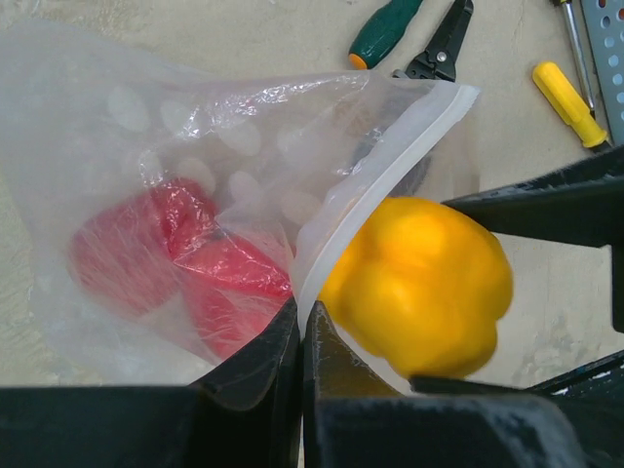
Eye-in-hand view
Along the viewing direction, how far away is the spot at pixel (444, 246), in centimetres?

14.9

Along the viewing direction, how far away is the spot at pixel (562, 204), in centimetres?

14.9

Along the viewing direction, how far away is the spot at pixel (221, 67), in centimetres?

31.1

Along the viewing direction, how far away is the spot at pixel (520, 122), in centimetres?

34.3

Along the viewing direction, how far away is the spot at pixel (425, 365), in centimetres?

15.1

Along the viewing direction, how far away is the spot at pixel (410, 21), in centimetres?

32.1

